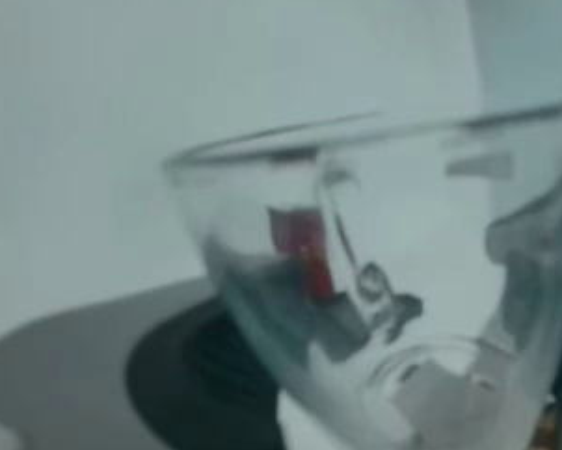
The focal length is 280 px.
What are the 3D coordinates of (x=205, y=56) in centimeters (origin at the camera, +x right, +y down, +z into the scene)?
(-23.7, -43.0, 71.9)

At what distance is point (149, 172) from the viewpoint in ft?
2.34

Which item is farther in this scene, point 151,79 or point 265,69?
point 265,69

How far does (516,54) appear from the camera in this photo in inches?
28.25

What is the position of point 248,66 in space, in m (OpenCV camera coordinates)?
(-0.124, -0.444, 0.770)

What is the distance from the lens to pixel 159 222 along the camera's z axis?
738 mm

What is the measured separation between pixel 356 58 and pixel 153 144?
75.7cm

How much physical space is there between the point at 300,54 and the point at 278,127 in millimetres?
266

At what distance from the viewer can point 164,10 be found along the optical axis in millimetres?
650

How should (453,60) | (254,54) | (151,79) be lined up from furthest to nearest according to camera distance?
(453,60), (254,54), (151,79)

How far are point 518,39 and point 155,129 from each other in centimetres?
135.7

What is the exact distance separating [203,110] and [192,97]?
44mm

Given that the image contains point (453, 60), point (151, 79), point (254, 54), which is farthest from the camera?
point (453, 60)

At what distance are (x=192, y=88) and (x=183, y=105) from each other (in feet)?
0.17

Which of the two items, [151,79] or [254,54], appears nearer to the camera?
[151,79]

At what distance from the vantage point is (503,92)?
82.3 cm

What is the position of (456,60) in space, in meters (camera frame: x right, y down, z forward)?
(0.781, -0.751, 0.968)

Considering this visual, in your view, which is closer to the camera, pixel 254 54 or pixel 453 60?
pixel 254 54

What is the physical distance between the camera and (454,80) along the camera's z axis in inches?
39.55

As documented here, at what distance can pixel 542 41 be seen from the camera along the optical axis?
598 millimetres

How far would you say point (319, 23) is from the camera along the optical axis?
840 mm

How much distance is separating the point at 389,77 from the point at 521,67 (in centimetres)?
59.5

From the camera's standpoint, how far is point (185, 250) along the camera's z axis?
772mm
